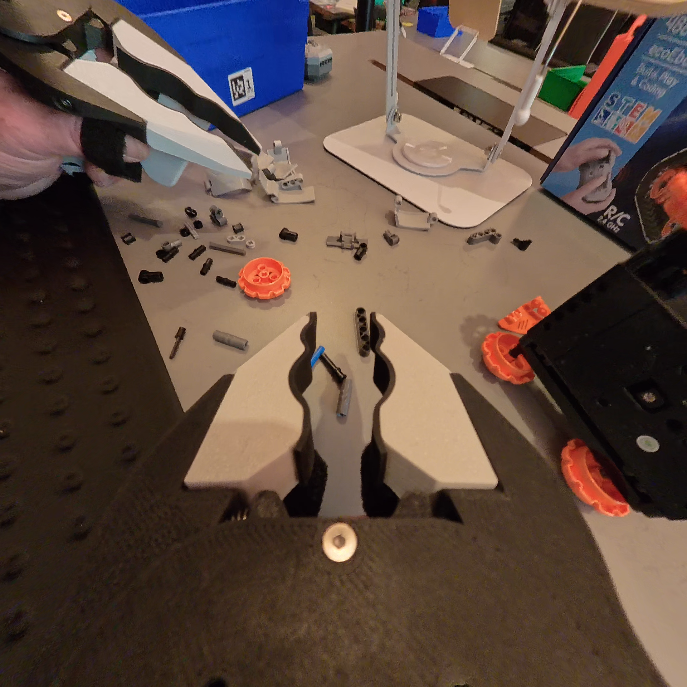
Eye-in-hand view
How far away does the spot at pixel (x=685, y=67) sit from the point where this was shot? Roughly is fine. Approx. 22 centimeters
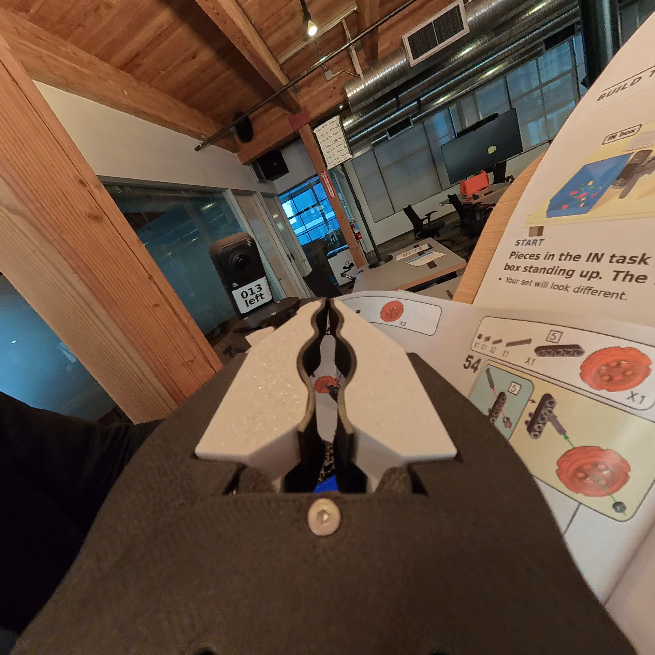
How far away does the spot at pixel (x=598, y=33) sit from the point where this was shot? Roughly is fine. Approx. 52 centimeters
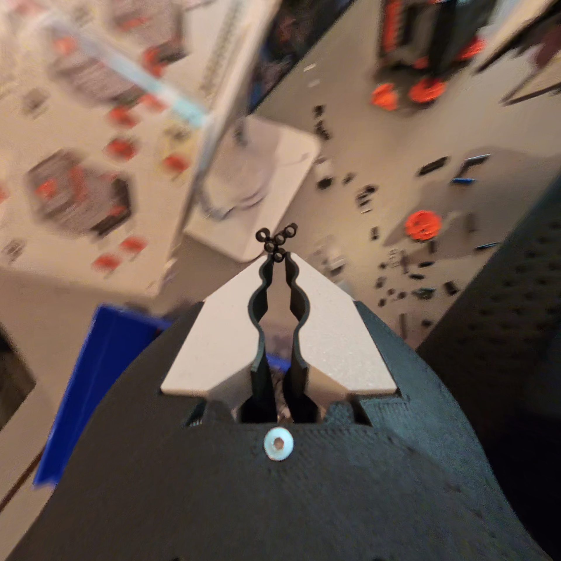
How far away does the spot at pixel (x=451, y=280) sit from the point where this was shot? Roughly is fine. Approx. 30 centimeters
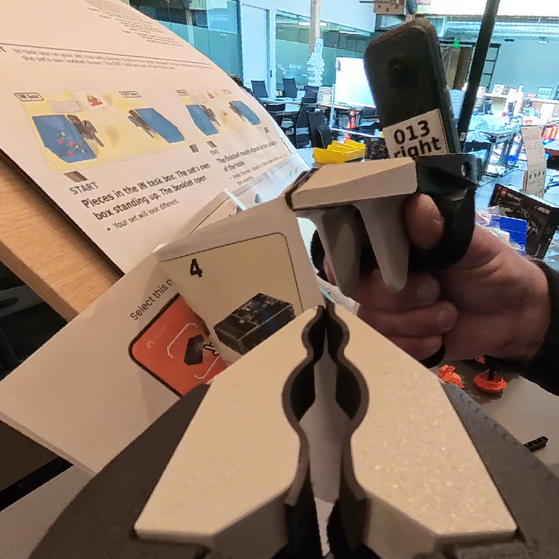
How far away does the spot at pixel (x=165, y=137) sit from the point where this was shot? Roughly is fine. Approx. 28 centimeters
